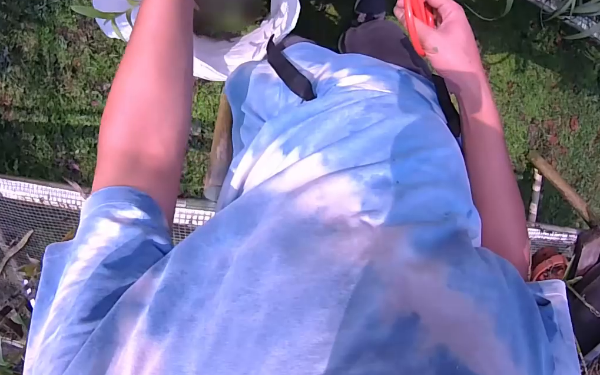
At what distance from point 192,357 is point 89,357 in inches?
2.33

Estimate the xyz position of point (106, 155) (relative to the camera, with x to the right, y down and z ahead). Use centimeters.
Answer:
(-17.5, -2.9, 29.6)

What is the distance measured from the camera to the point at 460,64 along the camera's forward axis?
368 millimetres

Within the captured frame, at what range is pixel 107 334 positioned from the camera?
0.176 metres

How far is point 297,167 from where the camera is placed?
312 mm

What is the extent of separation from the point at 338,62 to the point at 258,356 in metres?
0.388

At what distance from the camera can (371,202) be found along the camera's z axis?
28.0 cm

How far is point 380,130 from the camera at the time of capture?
331 millimetres

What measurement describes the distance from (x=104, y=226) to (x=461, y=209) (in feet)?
1.009

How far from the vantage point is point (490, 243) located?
38.2 cm

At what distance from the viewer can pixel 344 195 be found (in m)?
0.282

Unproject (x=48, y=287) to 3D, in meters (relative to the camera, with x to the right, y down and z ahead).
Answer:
(-0.204, 0.086, 0.239)

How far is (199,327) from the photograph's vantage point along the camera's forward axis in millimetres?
192

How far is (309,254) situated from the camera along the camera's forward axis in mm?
225

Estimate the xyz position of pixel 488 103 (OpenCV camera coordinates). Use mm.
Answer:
(222, -93, 373)

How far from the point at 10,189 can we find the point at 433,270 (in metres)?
0.862
